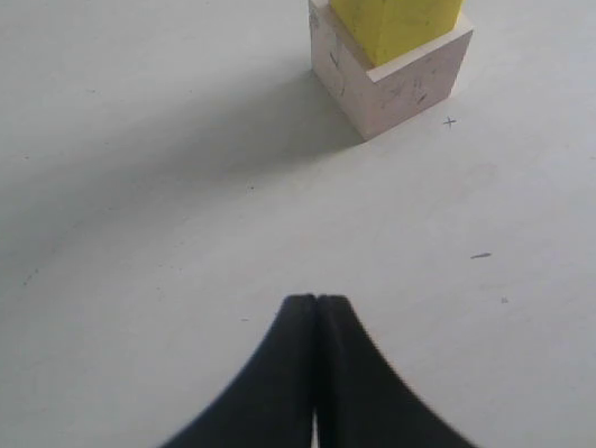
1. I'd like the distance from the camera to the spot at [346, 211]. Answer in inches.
Estimated at 15.4 in.
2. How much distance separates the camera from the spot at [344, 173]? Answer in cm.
Approximately 40.2 cm.
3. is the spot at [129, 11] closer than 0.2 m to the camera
No.
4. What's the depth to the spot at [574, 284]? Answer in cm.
About 36.4 cm from the camera.
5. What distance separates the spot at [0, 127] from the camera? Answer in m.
Its depth is about 0.430 m.
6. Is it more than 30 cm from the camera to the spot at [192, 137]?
Yes.
